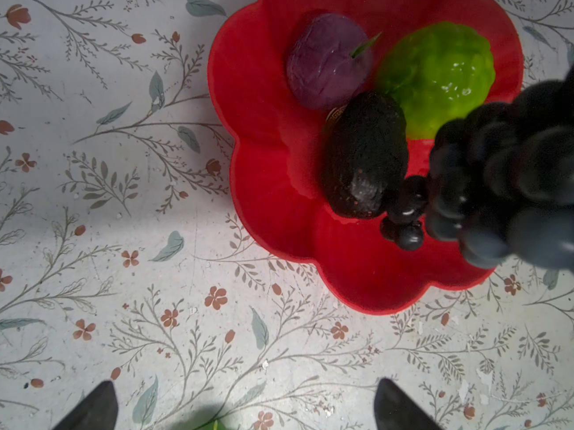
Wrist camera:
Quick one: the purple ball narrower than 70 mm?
yes
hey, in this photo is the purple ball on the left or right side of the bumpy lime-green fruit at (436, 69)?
left
